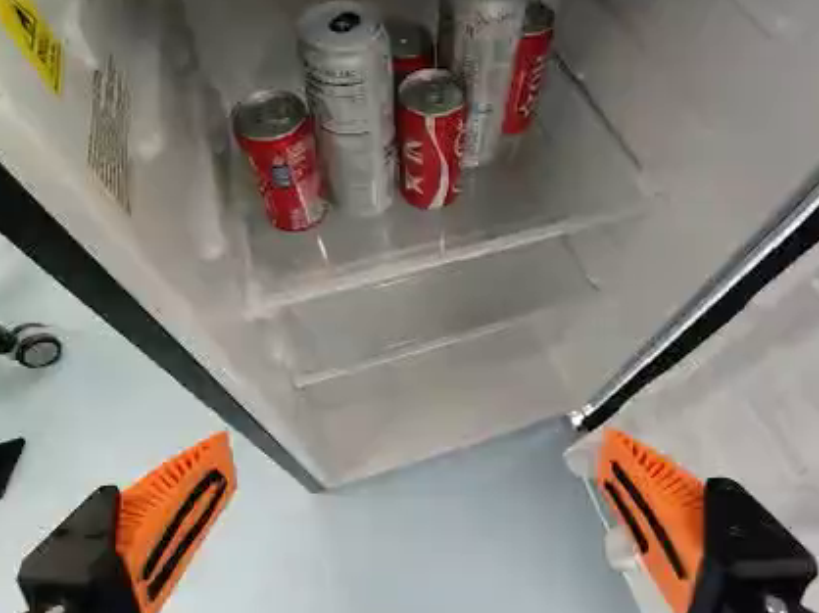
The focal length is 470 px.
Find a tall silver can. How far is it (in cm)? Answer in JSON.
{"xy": [349, 106], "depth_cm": 32.8}
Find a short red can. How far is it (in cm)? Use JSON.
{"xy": [281, 165], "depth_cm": 35.5}
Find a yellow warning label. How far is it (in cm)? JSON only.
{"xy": [28, 28], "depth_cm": 15.1}
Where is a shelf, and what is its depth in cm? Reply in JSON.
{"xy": [437, 257], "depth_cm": 41.1}
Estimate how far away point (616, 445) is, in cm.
16.7
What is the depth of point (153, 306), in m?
0.226
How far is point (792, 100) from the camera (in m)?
0.305
